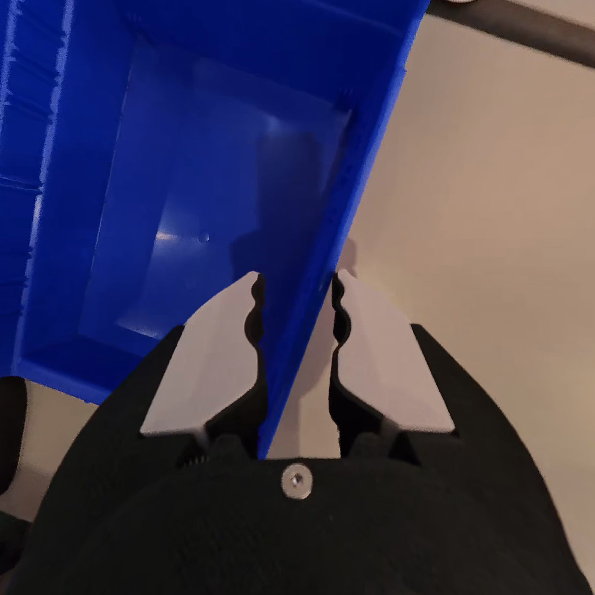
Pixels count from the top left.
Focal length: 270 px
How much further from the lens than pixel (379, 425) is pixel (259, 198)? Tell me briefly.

Roughly 0.158m.

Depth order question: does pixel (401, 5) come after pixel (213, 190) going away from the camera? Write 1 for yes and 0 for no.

0

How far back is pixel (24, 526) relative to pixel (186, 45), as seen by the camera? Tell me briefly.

Close to 0.248m.

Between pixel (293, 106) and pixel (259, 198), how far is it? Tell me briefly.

0.074m or so.

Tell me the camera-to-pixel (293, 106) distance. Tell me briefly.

That's 0.207m.

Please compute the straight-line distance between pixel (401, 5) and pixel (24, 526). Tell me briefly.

They're about 0.764m apart.

